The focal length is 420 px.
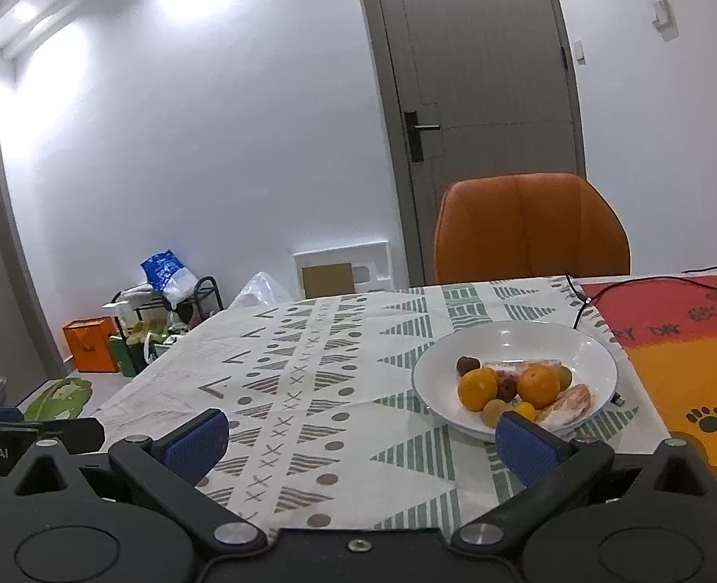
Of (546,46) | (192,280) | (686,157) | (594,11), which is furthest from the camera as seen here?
(192,280)

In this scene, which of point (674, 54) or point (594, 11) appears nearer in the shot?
point (674, 54)

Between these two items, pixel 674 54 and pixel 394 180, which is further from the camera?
pixel 394 180

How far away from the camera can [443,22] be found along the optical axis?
1554 mm

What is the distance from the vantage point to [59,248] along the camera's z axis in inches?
88.58

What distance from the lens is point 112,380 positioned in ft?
7.234

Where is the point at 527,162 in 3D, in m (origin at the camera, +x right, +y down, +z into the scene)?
(0.753, -0.584, 1.709)

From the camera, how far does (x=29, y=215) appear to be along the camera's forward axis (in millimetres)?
2172

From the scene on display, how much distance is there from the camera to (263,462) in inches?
14.54

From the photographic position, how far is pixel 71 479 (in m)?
0.060

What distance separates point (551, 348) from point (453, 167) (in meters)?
1.496

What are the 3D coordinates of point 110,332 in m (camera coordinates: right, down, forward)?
(-1.536, 0.233, 2.251)

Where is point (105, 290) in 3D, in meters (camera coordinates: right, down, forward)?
(-1.593, -0.023, 2.287)

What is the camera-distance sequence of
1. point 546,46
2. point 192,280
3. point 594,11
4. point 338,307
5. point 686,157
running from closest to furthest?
point 338,307
point 686,157
point 594,11
point 546,46
point 192,280

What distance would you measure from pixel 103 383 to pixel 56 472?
104.85 inches

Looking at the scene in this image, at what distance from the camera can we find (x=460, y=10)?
152.3 cm

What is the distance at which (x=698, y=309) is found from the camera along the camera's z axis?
1.572ft

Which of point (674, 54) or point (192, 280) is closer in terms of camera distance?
point (674, 54)

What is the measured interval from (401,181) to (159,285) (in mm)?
1302

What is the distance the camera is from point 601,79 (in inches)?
49.94

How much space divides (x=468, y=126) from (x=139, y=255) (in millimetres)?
1869

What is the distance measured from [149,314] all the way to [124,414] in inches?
74.44

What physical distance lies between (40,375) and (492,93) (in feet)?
10.632
